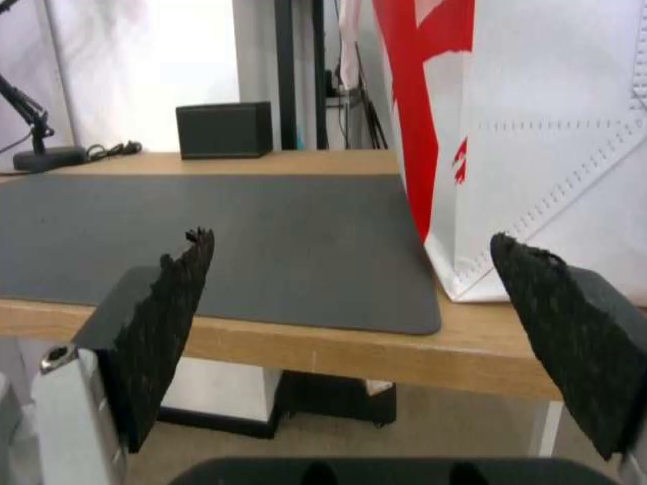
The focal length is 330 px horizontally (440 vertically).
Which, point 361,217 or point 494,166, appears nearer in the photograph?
point 494,166

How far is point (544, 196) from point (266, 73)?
38.41 inches

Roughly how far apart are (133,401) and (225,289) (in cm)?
19.1

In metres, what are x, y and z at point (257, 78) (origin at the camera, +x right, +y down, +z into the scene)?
(-0.197, -0.368, 0.988)

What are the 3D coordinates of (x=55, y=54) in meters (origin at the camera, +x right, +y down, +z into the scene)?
(-0.753, -0.398, 0.926)

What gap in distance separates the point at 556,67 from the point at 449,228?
0.093 m

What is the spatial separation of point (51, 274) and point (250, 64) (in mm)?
744

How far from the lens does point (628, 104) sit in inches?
7.45

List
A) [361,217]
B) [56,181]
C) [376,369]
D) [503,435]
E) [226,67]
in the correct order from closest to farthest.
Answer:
[376,369]
[361,217]
[56,181]
[226,67]
[503,435]

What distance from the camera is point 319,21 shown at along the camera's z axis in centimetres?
138.2

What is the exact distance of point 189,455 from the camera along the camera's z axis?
116.0cm

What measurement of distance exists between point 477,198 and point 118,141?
1068 millimetres

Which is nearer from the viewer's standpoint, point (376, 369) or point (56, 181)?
point (376, 369)

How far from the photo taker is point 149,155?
0.905m

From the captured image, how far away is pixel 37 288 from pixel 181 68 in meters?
0.721

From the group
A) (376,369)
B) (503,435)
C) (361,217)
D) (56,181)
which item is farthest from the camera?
(503,435)

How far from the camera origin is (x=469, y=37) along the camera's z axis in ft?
0.647

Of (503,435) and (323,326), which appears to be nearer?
(323,326)

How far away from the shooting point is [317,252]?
1.048 feet

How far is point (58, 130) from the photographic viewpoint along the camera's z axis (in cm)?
97.1

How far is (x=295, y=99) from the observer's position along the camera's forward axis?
1.046 meters

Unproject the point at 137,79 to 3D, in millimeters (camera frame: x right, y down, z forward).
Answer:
(-521, -343, 924)

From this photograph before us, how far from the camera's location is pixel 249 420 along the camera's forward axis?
120.9 cm
